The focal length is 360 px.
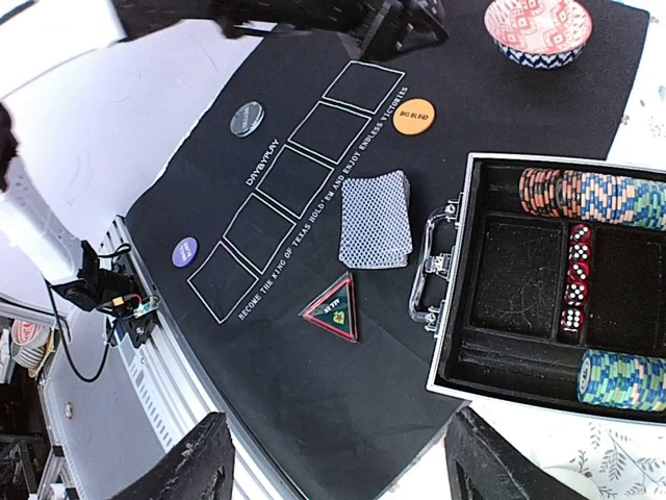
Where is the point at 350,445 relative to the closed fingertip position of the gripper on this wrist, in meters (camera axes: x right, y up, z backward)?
(0.012, -0.126, -0.195)

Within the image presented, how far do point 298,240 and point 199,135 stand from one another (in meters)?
0.326

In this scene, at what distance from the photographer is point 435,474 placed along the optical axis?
0.826 feet

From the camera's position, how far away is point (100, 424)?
1.606 ft

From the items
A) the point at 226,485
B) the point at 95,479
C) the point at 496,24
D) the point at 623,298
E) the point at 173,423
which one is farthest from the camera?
the point at 95,479

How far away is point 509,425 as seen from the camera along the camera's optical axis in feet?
0.782

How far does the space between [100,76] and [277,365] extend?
0.567 meters

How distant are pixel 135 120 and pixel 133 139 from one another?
0.124 ft

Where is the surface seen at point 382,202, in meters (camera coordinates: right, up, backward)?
(0.045, 0.043, -0.329)

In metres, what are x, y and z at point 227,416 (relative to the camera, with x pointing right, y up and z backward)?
(-0.128, -0.199, -0.377)

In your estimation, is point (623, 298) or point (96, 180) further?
point (96, 180)

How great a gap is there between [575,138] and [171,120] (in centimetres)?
67.7

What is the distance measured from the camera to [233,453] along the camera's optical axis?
0.095 meters

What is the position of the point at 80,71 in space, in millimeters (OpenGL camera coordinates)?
(-437, 304, -448)

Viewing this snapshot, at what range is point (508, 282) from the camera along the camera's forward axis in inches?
10.64

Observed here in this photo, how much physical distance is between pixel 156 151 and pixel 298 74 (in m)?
0.347

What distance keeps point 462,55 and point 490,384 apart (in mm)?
362

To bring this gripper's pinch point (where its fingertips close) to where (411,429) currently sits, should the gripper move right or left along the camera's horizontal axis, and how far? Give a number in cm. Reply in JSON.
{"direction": "right", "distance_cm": 6.5}

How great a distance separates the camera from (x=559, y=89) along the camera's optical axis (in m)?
0.297

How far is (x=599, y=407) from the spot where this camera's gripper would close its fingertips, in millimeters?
220

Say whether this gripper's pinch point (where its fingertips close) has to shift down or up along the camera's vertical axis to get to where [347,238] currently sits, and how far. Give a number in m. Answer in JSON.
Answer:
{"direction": "up", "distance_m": 0.062}

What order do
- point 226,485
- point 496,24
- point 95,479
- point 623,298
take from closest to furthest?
point 226,485
point 623,298
point 496,24
point 95,479

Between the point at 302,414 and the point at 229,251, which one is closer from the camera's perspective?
the point at 302,414

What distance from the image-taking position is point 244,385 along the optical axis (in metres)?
0.352

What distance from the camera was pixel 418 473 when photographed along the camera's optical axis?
0.258m

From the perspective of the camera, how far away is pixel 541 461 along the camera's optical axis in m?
0.215
